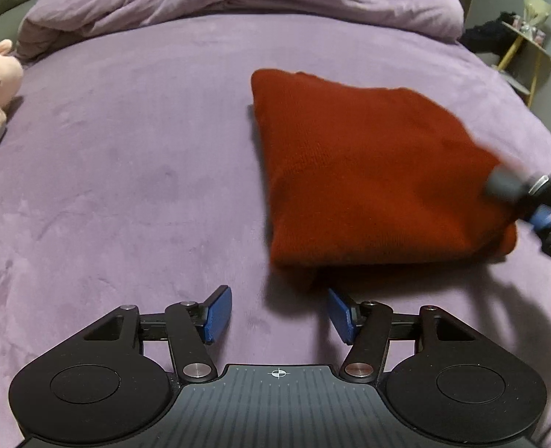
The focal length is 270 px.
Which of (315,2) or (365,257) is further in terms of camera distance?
(315,2)

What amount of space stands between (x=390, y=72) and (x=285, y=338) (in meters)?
0.465

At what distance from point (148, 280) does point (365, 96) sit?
264 mm

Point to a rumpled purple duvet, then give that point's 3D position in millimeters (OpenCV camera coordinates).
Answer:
[239, 3], at (-107, -660, 622)

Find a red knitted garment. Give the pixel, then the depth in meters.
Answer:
(372, 173), 0.172 meters

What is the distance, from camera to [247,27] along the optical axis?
20.81 inches

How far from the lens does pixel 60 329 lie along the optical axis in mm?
149

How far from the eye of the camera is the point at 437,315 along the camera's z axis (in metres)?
0.084

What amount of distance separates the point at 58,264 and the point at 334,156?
0.239 meters

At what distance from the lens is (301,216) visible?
167 millimetres

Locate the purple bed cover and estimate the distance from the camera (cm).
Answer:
[129,165], 24.8 cm

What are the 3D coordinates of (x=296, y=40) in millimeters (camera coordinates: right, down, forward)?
(43, -374, 470)

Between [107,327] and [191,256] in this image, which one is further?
[191,256]

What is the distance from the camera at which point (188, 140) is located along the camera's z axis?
0.270 metres

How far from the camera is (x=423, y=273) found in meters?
0.181

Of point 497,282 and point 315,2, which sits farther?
point 315,2

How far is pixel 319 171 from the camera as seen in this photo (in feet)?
0.572

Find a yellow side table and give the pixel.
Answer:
(508,56)

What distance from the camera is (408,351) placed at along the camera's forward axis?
0.145 meters

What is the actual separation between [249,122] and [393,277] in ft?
0.714

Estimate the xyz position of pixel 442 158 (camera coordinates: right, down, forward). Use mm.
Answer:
(131, -52, 181)
